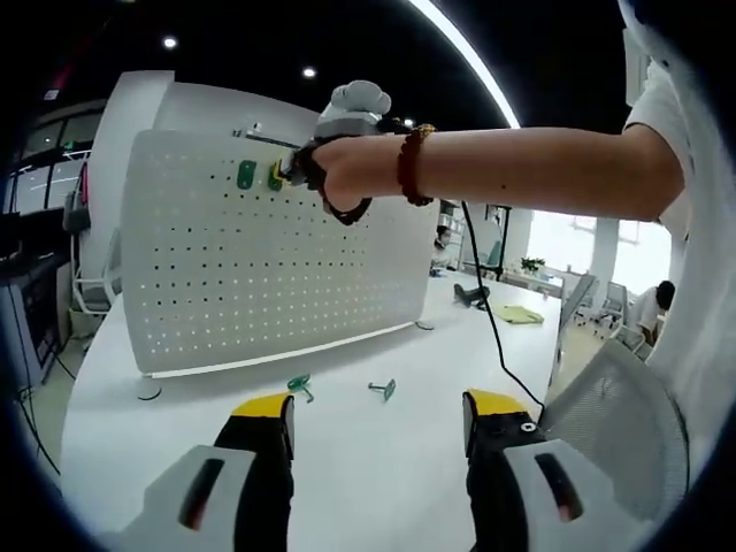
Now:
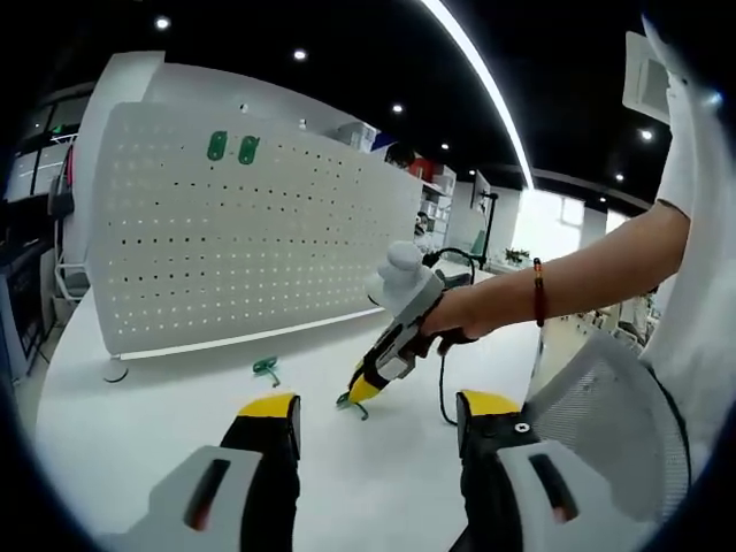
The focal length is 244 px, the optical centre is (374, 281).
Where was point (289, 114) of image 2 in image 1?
[301, 132]
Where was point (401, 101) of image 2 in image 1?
[411, 115]
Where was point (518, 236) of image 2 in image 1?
[532, 244]
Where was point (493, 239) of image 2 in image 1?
[509, 249]
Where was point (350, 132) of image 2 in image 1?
hidden
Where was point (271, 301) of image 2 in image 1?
[302, 322]
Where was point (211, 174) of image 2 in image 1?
[240, 202]
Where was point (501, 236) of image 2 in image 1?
[517, 245]
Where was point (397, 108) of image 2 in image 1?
[408, 122]
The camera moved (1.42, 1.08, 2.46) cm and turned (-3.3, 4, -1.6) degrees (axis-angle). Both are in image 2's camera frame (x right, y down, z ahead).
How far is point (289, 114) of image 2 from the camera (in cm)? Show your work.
Same point in image 1: (301, 132)
Lens distortion: too large to triangulate
Estimated depth ≈ 232.5 cm
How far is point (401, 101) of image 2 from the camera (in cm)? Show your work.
Same point in image 1: (411, 115)
Lens distortion: too large to triangulate
Estimated depth ≈ 285.4 cm
